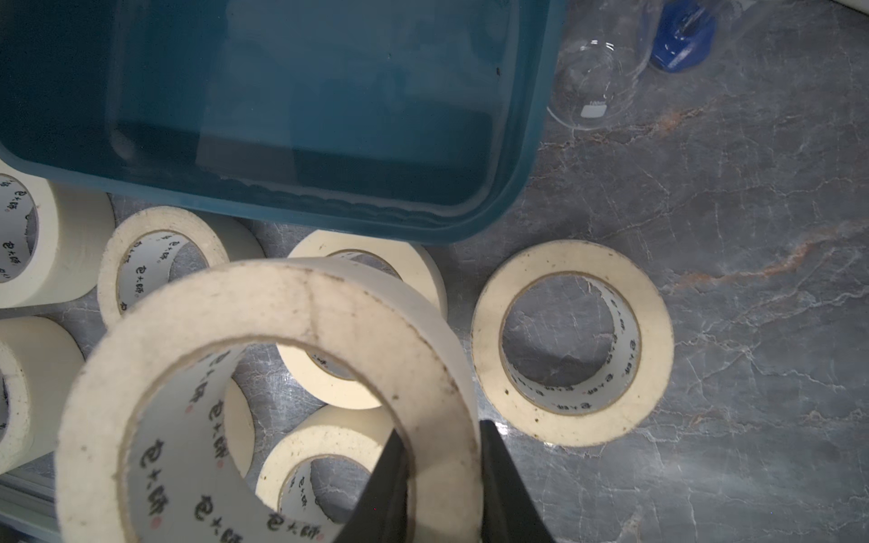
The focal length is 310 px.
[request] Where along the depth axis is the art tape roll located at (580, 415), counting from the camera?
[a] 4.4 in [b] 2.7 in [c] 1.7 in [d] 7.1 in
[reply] [d] 7.1 in
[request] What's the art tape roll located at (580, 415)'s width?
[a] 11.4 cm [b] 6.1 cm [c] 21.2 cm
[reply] [a] 11.4 cm
